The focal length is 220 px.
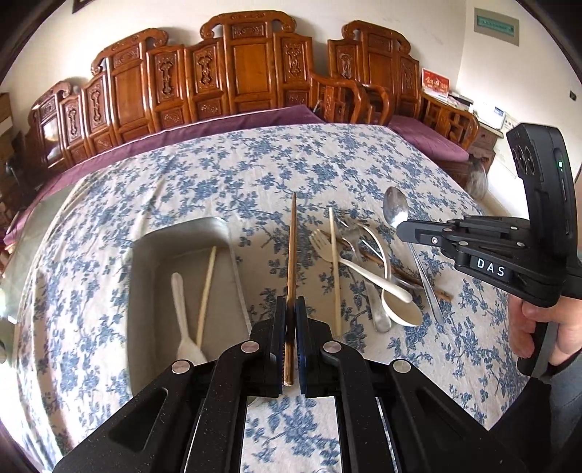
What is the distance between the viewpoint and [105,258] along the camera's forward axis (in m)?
0.273

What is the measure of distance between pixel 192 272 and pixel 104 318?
15.0 cm

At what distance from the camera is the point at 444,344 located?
0.203m

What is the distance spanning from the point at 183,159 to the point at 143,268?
0.344 metres

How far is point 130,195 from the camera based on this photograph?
0.379 m

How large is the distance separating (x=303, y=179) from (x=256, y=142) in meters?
0.205

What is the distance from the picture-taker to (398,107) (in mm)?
1157

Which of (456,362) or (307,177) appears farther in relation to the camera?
(307,177)

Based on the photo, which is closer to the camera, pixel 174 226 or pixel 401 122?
pixel 174 226

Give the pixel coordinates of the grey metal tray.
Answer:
(145, 291)

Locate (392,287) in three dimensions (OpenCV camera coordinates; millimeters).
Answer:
(114, 44, 231)

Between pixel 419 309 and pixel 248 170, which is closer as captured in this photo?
pixel 419 309

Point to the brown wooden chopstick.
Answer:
[291,262]

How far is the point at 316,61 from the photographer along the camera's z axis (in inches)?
37.87

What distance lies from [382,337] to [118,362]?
1.009 ft

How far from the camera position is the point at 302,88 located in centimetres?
102.4

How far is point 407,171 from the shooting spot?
44.8cm

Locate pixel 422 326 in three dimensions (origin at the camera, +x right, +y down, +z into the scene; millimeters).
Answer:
(157, 94, 221)

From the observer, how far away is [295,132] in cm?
55.5
